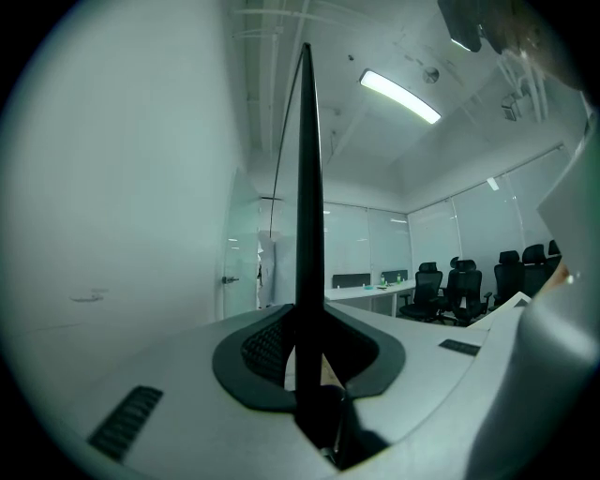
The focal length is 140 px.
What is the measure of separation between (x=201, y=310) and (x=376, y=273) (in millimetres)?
2593

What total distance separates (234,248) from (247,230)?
0.373m

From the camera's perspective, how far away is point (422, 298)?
5.417 ft

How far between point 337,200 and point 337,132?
3.998 feet

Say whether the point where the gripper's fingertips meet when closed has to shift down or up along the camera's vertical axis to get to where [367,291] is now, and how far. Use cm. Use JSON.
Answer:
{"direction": "down", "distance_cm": 77.4}

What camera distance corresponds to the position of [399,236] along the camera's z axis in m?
2.537

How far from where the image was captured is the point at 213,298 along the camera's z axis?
1171 millimetres

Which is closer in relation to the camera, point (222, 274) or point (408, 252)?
point (222, 274)

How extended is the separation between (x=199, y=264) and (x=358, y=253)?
2.297 metres

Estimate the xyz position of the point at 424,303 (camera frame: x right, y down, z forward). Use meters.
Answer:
(1.838, 0.993, 1.598)

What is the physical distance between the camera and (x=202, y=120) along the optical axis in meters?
0.727

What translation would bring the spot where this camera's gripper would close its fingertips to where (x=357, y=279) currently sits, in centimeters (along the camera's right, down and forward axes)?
(96.5, 68.5, 216.3)

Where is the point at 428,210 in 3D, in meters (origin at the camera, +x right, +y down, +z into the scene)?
(2.490, -0.515, 2.178)

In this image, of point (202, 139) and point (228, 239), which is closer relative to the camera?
point (202, 139)

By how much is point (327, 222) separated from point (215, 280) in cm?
189.1

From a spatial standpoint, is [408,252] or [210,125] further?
[408,252]

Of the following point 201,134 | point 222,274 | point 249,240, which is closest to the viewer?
point 201,134

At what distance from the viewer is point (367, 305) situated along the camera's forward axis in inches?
85.28

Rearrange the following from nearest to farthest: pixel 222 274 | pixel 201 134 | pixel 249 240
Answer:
pixel 201 134 → pixel 222 274 → pixel 249 240

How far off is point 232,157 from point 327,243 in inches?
73.61

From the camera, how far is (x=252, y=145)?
7.558 ft

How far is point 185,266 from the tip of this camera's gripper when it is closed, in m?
1.036

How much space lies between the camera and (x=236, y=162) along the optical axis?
162.5cm

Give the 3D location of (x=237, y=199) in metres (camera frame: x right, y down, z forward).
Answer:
(-0.814, -0.486, 1.704)

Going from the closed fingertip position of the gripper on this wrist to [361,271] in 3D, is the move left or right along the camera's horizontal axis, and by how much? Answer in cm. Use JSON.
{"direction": "right", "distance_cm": 104.8}

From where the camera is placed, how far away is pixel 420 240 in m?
2.335

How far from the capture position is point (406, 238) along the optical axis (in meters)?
2.549
